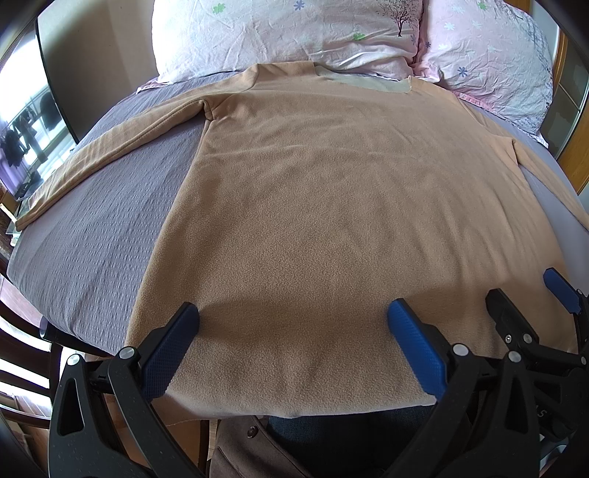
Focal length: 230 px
1. Camera distance of pixel (363, 290), in cm? Tell me briefly.
I'd say 11.7cm.
2. Camera distance of pixel (243, 179), in cm? Tell me briefly.
I'd say 16.0cm.
3. Camera distance of pixel (187, 407), in cm? Tell me briefly.
I'd say 8.6cm.
4. Camera distance of pixel (275, 164), in cm? Tell me briefly.
I'd say 16.9cm.
5. Camera distance of pixel (195, 195), in cm? Tell me briefly.
I'd say 14.7cm.
6. Camera distance of pixel (109, 242), in cm? Tell me briefly.
I'd say 13.6cm.
7. Please tell me the depth of pixel (419, 349) as seen from the camera. Answer in cm. Tell me briefly.
I'd say 7.3cm.
8. Please give distance of pixel (195, 195) from pixel (275, 164). Answer in cm. Tell me briefly.
Straight line: 6.5cm.
